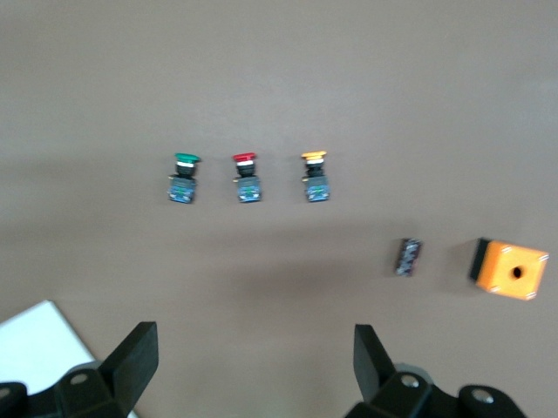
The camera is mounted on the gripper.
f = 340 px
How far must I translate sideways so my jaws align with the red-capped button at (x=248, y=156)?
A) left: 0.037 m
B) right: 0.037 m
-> A
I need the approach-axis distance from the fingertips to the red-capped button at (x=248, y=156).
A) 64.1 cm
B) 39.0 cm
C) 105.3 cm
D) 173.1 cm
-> B
